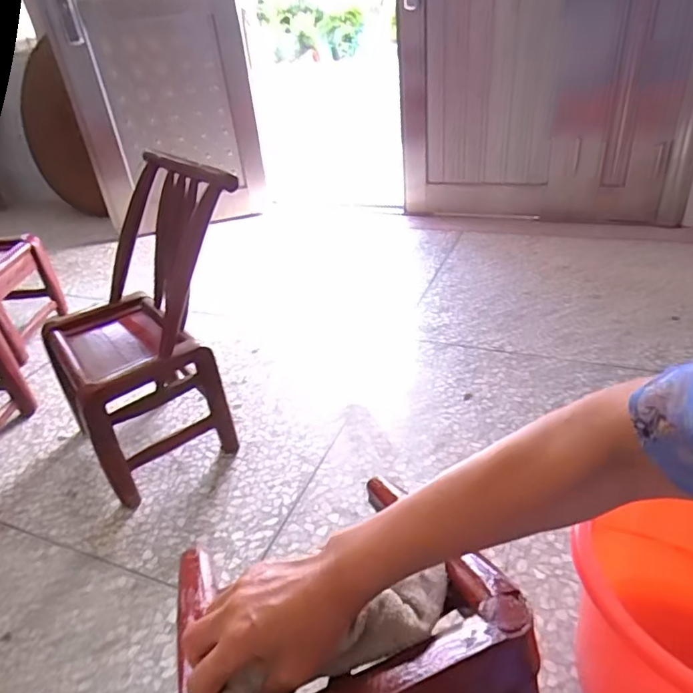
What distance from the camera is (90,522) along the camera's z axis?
1.131 m

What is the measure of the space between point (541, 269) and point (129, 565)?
1.740 m

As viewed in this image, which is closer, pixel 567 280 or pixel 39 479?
pixel 39 479

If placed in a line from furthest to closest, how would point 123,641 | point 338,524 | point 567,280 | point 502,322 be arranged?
point 567,280
point 502,322
point 338,524
point 123,641

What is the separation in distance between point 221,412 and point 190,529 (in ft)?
0.864

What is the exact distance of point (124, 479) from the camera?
1108 millimetres

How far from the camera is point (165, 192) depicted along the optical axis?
125.4cm

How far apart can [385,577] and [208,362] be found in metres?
0.839

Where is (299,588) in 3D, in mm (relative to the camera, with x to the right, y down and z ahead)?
(-32, 163, 351)

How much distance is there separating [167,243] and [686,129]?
2347mm

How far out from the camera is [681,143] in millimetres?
2357

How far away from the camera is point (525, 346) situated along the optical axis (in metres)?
1.560

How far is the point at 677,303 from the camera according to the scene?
168.7 centimetres

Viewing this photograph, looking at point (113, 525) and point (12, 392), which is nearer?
point (113, 525)

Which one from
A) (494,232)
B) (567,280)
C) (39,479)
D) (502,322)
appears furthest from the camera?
(494,232)

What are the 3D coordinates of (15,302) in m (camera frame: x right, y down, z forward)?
(-1.329, -0.178, 2.088)

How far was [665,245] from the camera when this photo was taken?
6.969 feet

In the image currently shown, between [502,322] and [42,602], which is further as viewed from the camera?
[502,322]

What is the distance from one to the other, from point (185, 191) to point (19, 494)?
2.681ft

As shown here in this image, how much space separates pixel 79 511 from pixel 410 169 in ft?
7.559

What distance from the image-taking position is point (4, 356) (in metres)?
1.412

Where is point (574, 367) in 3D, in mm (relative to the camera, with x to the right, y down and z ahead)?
(642, 59, 1464)

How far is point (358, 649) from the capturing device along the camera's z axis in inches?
14.87
